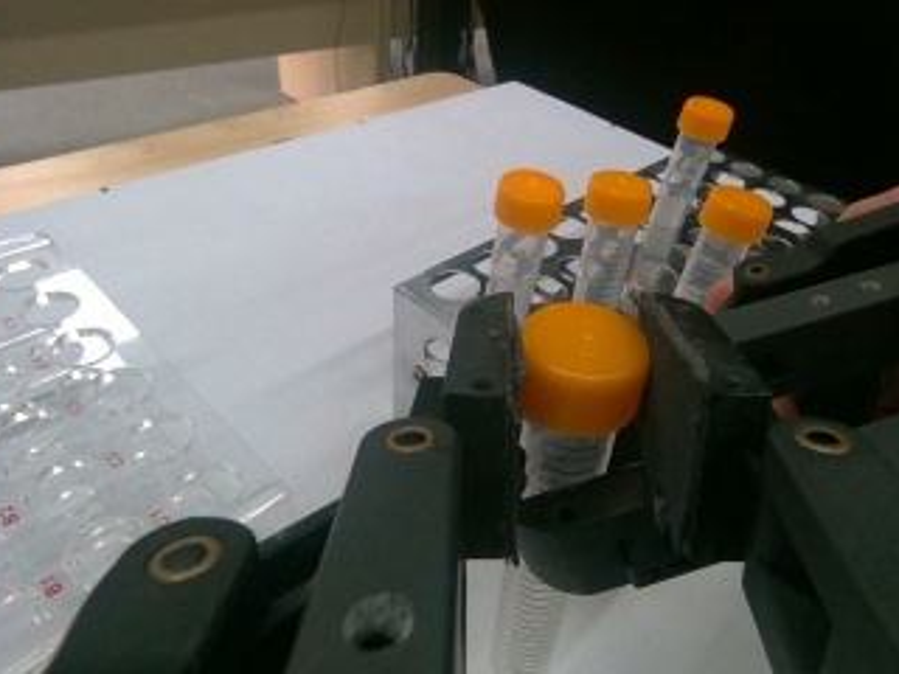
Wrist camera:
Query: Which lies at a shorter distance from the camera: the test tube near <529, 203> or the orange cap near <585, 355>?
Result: The orange cap.
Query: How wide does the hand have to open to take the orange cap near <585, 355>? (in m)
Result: 0.018m.
